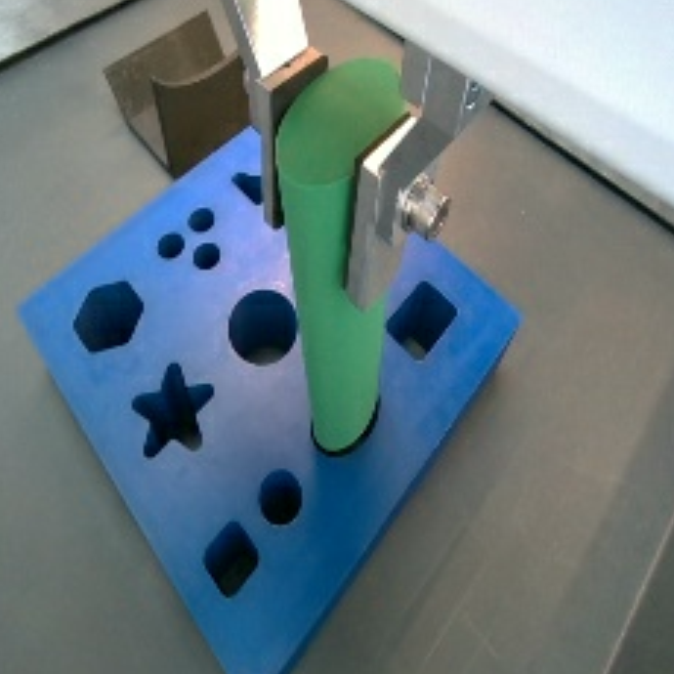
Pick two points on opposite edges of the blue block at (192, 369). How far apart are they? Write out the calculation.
Actual size ≈ 24.2 cm
Endpoints: (56, 276), (397, 510)
Apparent size = sqrt((397 - 56)^2 + (510 - 276)^2) = 414 px
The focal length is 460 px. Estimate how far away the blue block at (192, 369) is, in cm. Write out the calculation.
Depth = focal length * actual size / apparent size = 460 * 24.2 / 414 = 26.9 cm
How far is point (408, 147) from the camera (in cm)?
11.1
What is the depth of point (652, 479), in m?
0.300
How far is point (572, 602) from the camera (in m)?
0.267
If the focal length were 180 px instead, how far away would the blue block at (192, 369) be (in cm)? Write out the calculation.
Depth = focal length * actual size / apparent size = 180 * 24.2 / 414 = 10.5 cm
